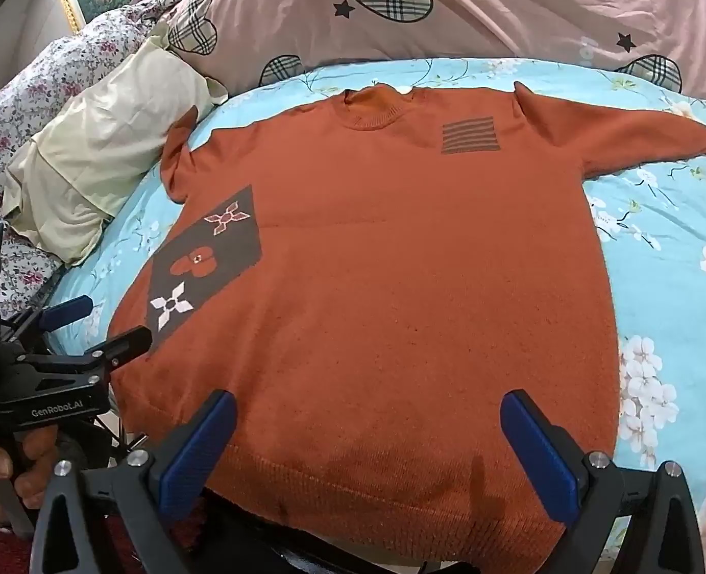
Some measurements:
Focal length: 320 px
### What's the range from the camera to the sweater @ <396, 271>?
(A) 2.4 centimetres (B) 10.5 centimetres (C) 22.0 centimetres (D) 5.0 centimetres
C

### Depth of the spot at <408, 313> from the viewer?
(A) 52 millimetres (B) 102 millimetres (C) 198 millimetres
C

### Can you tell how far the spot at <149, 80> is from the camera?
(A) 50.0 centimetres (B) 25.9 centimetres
A

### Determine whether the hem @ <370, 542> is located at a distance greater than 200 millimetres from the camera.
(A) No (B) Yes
A

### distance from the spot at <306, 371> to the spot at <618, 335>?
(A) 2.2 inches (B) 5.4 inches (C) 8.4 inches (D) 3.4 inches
C

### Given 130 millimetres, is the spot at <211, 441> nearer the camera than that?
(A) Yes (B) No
A

